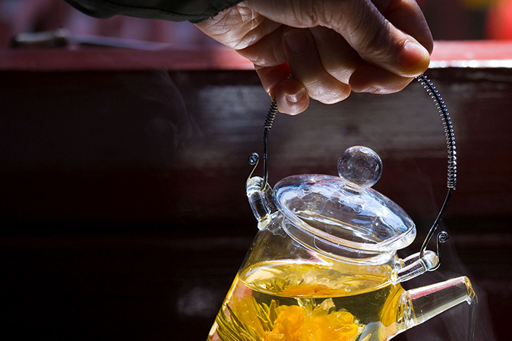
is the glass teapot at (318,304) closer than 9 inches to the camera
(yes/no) no
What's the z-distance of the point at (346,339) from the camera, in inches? 21.4 inches
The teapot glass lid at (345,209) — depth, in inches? 21.9 inches
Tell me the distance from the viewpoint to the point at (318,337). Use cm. 53.9 centimeters
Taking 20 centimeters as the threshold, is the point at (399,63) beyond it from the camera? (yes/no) yes
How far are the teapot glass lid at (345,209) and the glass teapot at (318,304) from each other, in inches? 1.9 inches
